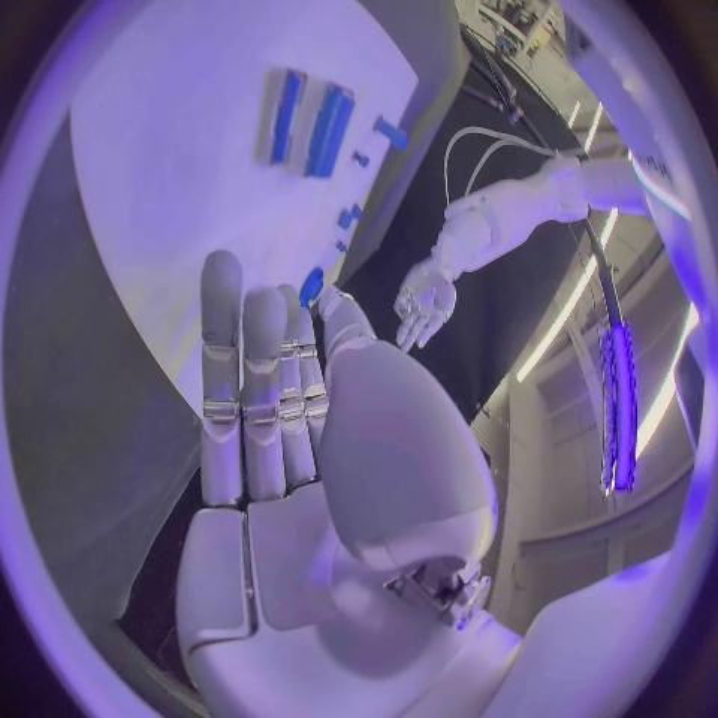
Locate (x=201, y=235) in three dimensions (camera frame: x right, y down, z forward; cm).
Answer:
(-10.0, -6.6, 10.3)

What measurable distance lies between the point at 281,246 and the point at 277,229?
0.024 metres

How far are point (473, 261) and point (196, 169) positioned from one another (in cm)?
39.6

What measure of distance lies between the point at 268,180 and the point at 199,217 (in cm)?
6.1

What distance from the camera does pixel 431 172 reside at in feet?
1.909

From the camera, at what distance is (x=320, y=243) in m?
0.285

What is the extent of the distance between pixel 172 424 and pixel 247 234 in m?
0.187

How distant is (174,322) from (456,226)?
1.344 feet

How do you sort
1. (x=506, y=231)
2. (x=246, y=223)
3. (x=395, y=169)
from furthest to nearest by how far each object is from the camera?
1. (x=395, y=169)
2. (x=506, y=231)
3. (x=246, y=223)

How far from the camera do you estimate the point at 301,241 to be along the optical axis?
0.764ft

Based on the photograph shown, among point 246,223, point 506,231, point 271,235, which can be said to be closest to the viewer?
point 246,223

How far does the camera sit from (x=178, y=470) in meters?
0.224

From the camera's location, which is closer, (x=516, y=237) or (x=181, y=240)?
(x=181, y=240)

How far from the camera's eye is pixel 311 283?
321 millimetres

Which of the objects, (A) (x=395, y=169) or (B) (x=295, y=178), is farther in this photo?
(A) (x=395, y=169)

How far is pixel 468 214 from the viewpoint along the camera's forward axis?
29.9 centimetres

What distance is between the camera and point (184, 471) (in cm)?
24.4

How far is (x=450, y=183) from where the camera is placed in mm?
571

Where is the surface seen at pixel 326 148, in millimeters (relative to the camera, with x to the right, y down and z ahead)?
(-19, -130, 124)

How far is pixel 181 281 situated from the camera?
0.107 m

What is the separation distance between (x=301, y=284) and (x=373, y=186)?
0.682 ft

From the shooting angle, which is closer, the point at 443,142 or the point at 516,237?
the point at 516,237

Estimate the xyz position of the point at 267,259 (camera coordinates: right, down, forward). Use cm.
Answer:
(-8.9, -8.3, 19.2)
